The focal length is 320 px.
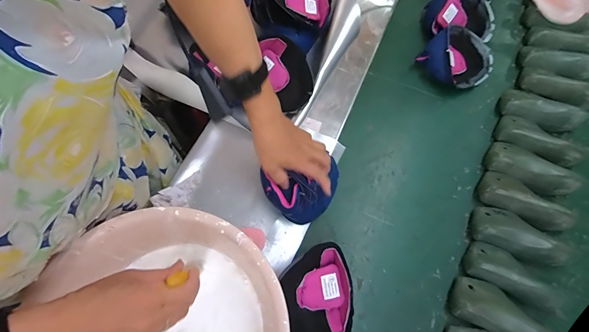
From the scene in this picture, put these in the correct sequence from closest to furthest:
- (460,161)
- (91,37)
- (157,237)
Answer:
(91,37)
(157,237)
(460,161)

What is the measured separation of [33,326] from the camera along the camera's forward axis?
11.29 inches

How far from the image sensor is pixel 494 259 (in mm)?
530

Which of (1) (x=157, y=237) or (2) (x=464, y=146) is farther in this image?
(2) (x=464, y=146)

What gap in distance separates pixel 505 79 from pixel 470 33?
13.6 centimetres

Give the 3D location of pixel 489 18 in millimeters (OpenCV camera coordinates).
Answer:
(452, -341, 730)

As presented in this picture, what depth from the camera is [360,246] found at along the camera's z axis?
1.827 ft

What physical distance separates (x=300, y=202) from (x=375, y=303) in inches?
8.41

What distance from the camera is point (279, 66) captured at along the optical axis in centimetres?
61.0

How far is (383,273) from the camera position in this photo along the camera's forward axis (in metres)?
0.544

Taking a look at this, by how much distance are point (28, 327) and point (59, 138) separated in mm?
212

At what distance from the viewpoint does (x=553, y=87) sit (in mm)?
671

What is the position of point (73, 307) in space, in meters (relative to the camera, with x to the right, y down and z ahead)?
(-0.214, 0.137, 0.305)

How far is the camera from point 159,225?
435 mm

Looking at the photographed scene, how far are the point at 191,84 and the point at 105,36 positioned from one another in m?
0.397

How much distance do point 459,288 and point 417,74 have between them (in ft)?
1.448

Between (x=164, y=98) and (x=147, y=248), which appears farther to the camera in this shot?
(x=164, y=98)

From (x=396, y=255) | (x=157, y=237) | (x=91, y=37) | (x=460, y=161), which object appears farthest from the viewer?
(x=460, y=161)

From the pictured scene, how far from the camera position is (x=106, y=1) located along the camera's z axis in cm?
18.2

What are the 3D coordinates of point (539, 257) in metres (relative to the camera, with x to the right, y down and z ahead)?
(0.418, 0.156, 0.538)

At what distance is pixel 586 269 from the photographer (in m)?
0.567

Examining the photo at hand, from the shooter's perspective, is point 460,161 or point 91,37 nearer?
point 91,37

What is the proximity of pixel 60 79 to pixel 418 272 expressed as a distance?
55.9cm
